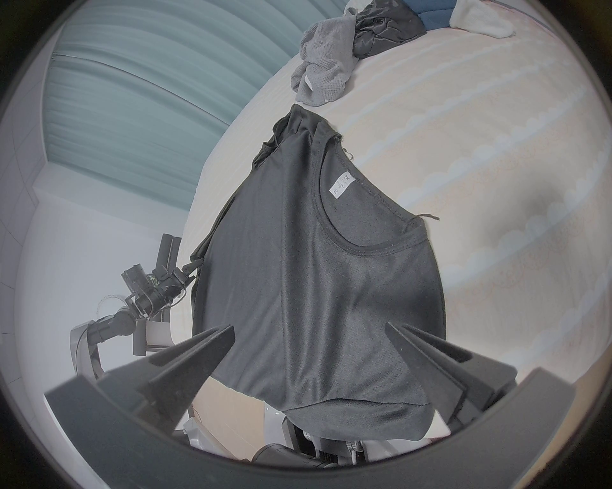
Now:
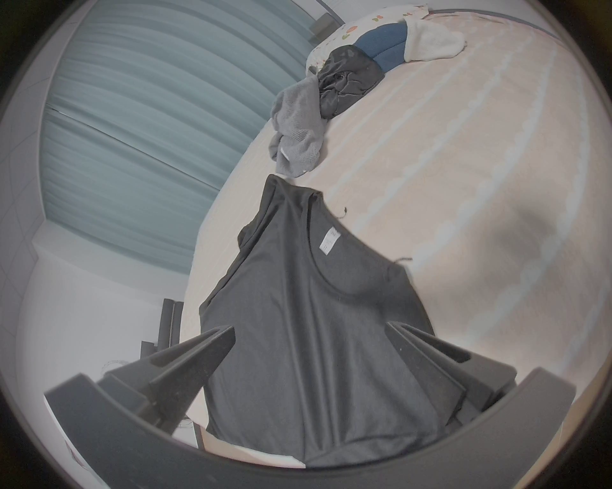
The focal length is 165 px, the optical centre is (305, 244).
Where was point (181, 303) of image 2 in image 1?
[179, 238]
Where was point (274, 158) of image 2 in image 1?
[296, 88]
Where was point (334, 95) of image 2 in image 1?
[370, 37]
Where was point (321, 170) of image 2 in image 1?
[344, 101]
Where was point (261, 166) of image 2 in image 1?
[279, 98]
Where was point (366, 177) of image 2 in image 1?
[389, 110]
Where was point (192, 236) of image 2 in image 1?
[196, 171]
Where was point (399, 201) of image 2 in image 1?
[419, 133]
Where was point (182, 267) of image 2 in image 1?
[183, 203]
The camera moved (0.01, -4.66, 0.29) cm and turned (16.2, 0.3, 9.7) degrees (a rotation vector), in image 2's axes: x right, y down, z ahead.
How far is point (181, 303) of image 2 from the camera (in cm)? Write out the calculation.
In image 1: (179, 238)
Lens distortion: too large to triangulate
Depth ≈ 193.2 cm
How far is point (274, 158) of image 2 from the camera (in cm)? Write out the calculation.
In image 1: (296, 88)
Lens distortion: too large to triangulate
Depth ≈ 41.9 cm
